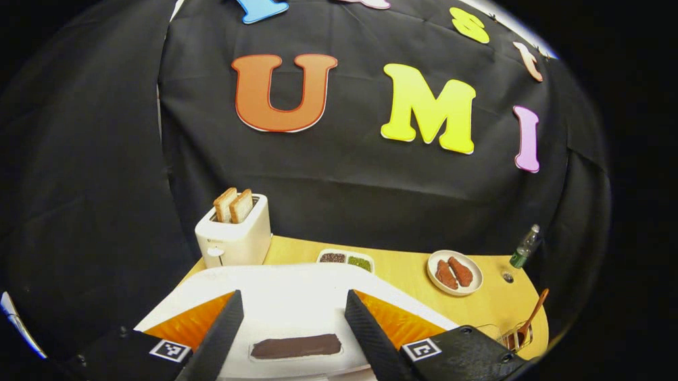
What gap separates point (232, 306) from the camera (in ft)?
0.355

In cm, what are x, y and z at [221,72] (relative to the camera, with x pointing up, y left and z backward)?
(42.7, 33.2, -49.5)

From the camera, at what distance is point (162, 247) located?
1.800 feet

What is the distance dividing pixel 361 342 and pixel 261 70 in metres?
0.701

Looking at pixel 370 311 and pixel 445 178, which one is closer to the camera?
pixel 370 311

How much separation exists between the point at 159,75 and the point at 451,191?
3.492 feet

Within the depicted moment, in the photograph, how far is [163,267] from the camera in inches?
21.76

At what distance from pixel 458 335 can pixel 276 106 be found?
0.653 meters

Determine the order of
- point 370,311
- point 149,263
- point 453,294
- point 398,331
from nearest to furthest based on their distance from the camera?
point 398,331 → point 370,311 → point 453,294 → point 149,263

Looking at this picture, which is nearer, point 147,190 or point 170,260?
point 147,190

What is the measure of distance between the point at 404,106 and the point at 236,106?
498 millimetres

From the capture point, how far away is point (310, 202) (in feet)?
2.183

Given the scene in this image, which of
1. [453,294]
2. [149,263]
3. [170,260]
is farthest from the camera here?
[170,260]

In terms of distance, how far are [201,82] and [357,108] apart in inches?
19.17

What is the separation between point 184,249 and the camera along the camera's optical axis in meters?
0.649

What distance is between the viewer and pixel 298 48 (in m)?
0.505

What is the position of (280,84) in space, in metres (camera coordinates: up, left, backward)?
(0.355, 0.152, -0.543)

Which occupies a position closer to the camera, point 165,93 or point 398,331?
point 398,331

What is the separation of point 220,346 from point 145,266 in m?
0.751

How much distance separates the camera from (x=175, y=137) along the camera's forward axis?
53.5 cm

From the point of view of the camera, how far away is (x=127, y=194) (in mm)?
406

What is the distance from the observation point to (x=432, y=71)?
1.808ft

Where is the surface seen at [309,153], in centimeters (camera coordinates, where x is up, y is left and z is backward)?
(12.3, 8.4, -61.6)
